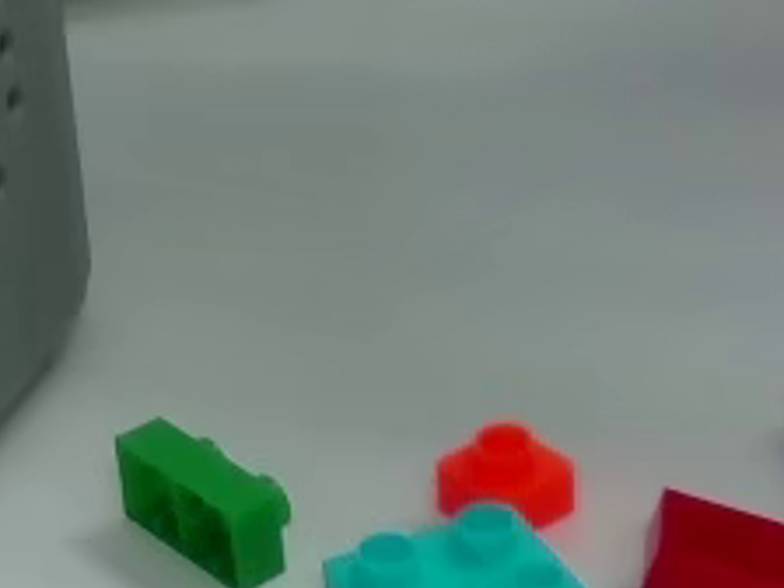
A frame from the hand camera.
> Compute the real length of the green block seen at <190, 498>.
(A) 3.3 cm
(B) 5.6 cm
A
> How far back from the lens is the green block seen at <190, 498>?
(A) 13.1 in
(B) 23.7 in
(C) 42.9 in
A
